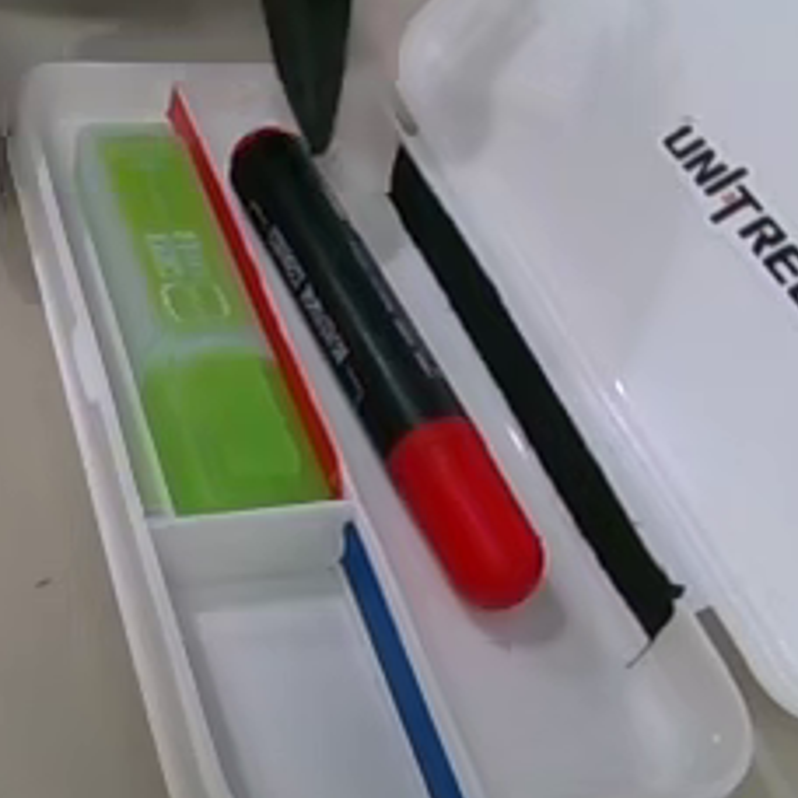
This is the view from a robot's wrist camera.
### If the arm swaps the places of the red marker at pixel column 439, row 463 and the green marker at pixel column 211, row 393, which way does the red marker at pixel column 439, row 463 travel in the image, left or right?
left

### Would a leftward swipe starting at the red marker at pixel column 439, row 463, as seen by the camera, head toward the green marker at pixel column 211, row 393?
yes

